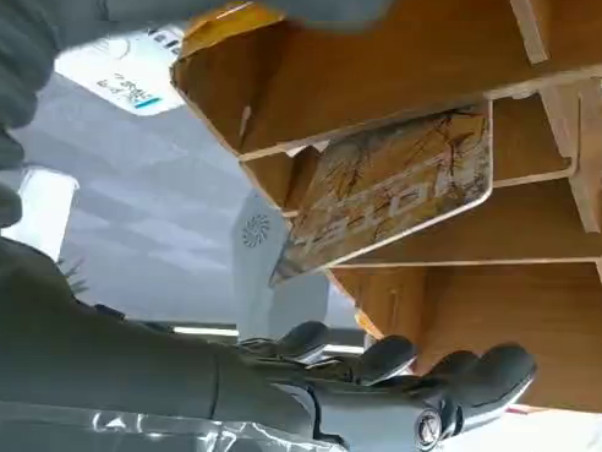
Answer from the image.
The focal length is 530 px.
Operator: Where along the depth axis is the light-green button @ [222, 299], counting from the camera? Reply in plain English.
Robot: The camera can't see the light-green button from here.
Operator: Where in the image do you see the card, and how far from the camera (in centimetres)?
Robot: [392, 185], 11.5 cm
